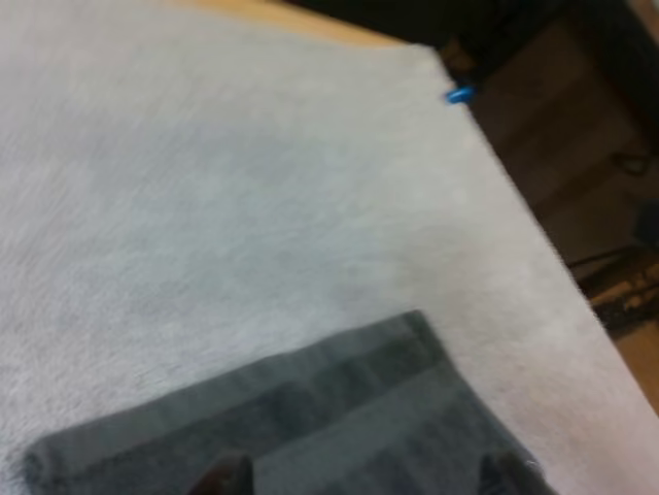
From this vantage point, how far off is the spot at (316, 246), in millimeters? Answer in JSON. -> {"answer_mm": 369}
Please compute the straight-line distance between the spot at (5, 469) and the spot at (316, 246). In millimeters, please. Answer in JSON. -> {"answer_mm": 195}
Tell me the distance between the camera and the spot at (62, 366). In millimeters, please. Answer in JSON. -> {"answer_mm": 255}
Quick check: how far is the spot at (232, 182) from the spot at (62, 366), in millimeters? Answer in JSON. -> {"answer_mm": 139}
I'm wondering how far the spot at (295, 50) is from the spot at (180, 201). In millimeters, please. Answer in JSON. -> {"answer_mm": 177}
